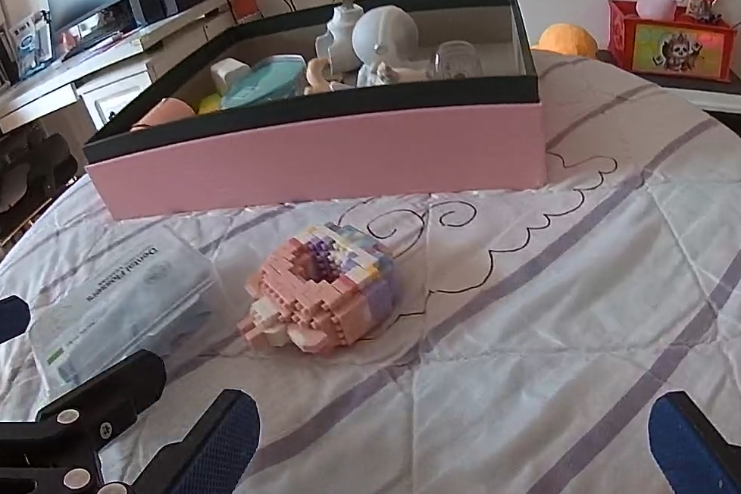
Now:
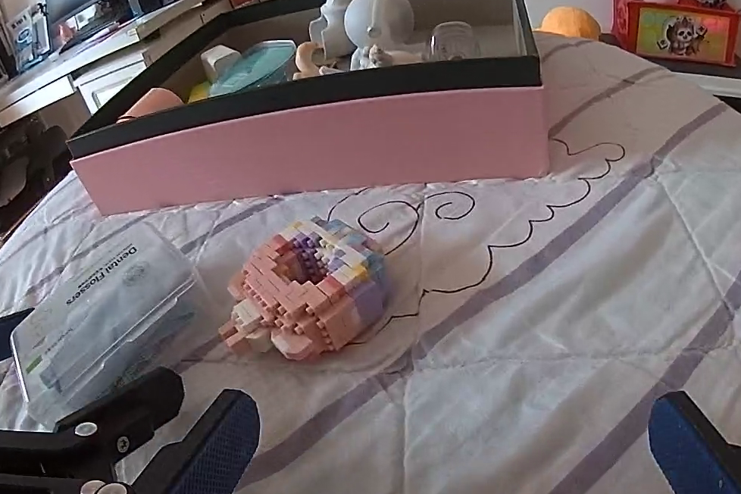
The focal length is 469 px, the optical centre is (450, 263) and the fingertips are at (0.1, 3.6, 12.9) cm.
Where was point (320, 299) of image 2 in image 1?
[335, 296]
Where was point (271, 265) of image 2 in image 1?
[288, 266]
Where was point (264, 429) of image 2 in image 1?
[270, 426]
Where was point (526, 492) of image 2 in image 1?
[526, 472]
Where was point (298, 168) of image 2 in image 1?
[307, 178]
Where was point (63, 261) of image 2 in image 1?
[76, 262]
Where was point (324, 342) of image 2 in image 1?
[338, 336]
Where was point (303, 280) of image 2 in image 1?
[318, 279]
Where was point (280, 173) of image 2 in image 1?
[289, 183]
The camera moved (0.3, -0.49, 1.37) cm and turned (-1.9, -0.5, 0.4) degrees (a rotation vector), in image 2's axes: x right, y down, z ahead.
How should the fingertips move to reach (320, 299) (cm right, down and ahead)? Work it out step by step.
In image 1: (335, 296)
Lens distortion: small
Without the rotation = (335, 296) rotated by (1.9, 0.5, -0.4) degrees = (340, 281)
Shift in x = 340 - 320 = 20 px
Pixels from centre = 340 - 450 = -110 px
Depth = (focal length * move right - pixels from centre * move ahead) / shift = (469 * 0.3 - (-110) * 1.37) / 20 = (140.7 - (-150.7)) / 20 = 291.4 / 20 = 14.6 cm
Right of the camera = (x - centre x) * depth / focal length = (320 - 450) * 14.6 / 469 = -4.0 cm
Down from the camera = (y - centre y) * depth / focal length = (299 - 263) * 14.6 / 469 = 1.1 cm
From the fingertips = (right, down, depth) - fingertips = (-4.0, 1.1, 14.6) - (0.1, 3.6, 12.9) = (-4.1, -2.5, 1.7) cm
Would the fingertips close on that exact spot? no
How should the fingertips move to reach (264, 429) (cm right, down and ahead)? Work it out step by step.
In image 1: (270, 426)
Lens distortion: too large to triangulate
Depth by eye: about 13.5 cm
Right of the camera: about -5.9 cm
Down from the camera: about 5.3 cm
From the fingertips = (right, down, depth) - fingertips = (-5.9, 5.3, 13.5) - (0.1, 3.6, 12.9) = (-6.0, 1.7, 0.6) cm
Would the fingertips close on that exact spot? no
